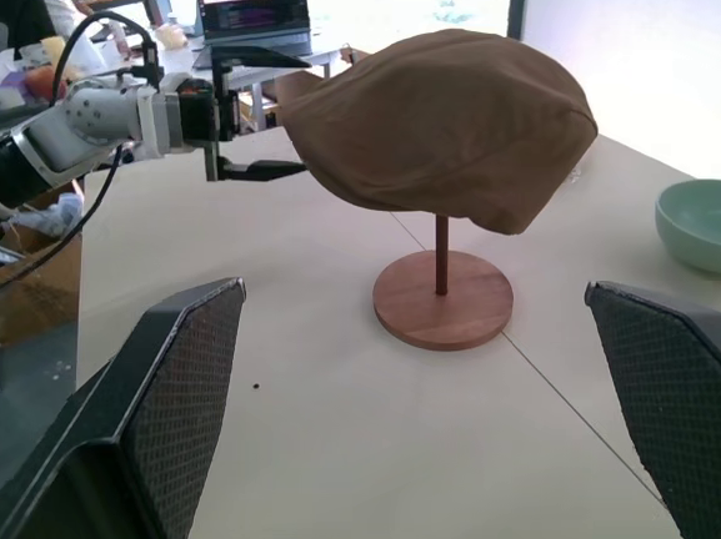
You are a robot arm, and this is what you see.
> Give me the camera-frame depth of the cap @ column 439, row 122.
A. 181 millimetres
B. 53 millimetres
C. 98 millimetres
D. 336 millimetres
D
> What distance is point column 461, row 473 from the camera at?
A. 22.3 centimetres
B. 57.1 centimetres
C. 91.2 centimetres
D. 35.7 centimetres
D
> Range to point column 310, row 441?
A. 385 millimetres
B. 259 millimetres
A
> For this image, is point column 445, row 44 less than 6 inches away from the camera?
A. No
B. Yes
A
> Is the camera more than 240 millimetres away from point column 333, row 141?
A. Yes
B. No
A
